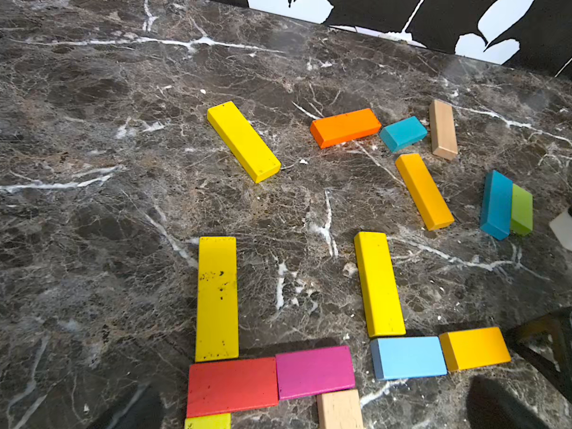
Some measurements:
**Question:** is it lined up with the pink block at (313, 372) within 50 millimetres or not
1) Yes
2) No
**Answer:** 2)

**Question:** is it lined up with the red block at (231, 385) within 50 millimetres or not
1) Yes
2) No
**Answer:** 2)

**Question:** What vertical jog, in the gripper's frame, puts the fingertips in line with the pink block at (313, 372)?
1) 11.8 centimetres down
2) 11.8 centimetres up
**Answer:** 1)

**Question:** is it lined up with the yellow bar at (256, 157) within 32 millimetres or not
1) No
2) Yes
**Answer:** 1)

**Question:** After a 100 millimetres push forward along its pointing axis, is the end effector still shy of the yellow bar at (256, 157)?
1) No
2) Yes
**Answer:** 2)

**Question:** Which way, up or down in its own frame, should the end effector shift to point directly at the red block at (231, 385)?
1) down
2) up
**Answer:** 1)

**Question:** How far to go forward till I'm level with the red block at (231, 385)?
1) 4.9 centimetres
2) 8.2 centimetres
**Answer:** 2)

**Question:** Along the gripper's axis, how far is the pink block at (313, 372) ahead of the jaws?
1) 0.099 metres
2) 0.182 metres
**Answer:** 1)

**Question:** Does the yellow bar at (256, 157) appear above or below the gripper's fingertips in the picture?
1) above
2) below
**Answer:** 1)

